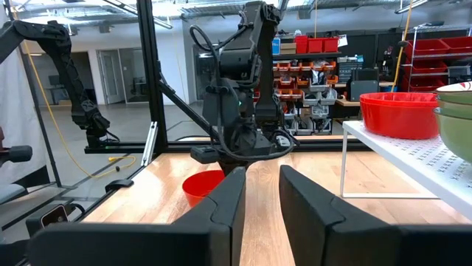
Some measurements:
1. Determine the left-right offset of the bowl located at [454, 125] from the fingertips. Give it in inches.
right 7.0
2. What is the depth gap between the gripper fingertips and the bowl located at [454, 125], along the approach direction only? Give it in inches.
3.8
